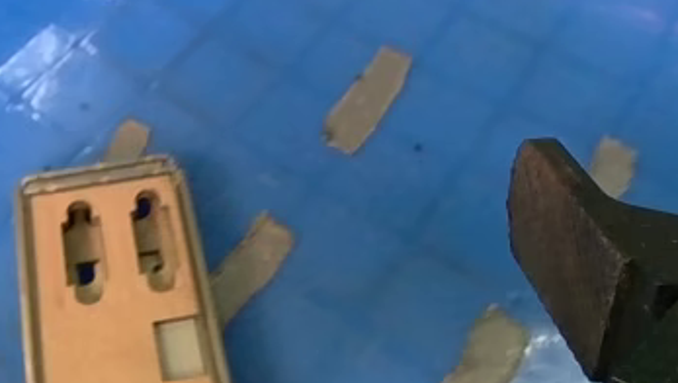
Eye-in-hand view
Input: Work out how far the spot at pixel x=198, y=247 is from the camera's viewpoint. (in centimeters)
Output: It's roughly 23.2 cm from the lens.
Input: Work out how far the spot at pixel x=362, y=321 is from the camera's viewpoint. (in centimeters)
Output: It's roughly 24.3 cm from the lens.
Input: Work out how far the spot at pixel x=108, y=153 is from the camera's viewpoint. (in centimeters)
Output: It's roughly 26.7 cm from the lens.
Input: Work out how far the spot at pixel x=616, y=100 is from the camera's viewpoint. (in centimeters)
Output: It's roughly 29.9 cm from the lens.
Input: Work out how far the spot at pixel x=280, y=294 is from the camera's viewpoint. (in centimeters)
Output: It's roughly 24.5 cm from the lens.
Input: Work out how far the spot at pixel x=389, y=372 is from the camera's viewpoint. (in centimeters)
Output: It's roughly 23.5 cm from the lens.
